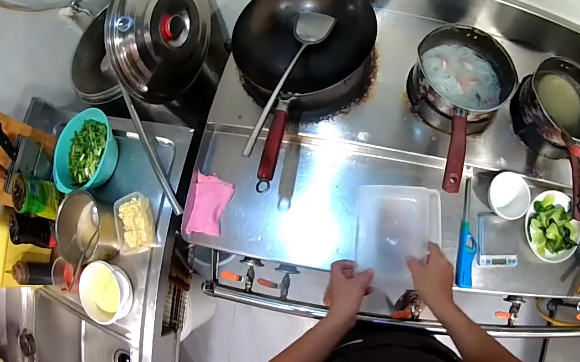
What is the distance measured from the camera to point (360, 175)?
779mm

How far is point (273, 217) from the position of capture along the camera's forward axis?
2.627 ft

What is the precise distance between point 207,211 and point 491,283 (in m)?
0.701

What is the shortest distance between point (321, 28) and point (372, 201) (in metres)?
0.466

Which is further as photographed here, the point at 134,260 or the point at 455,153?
the point at 134,260

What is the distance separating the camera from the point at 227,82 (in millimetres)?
844

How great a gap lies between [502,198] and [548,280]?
275mm

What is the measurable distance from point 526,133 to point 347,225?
494mm

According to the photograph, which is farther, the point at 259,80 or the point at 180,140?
the point at 180,140

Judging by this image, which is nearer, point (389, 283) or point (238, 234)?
point (238, 234)

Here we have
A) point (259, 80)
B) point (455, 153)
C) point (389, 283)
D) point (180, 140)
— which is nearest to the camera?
point (455, 153)

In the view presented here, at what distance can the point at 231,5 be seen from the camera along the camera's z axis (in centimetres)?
100.8

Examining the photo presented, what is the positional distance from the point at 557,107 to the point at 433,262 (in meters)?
0.533

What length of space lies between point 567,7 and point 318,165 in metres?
0.811

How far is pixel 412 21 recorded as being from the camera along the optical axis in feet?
2.723

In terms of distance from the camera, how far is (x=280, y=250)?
2.606 ft

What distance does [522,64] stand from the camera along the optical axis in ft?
2.583

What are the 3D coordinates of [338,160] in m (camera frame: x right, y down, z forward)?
(0.112, -0.047, 0.783)

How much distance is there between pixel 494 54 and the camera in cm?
68.2

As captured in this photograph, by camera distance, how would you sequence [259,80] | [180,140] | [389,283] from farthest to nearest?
[389,283] → [180,140] → [259,80]

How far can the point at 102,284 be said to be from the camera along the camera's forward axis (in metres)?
0.752

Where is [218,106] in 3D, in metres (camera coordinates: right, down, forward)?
(-0.189, -0.188, 0.844)

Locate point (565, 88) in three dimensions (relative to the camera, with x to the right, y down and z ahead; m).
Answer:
(0.678, -0.254, 0.627)
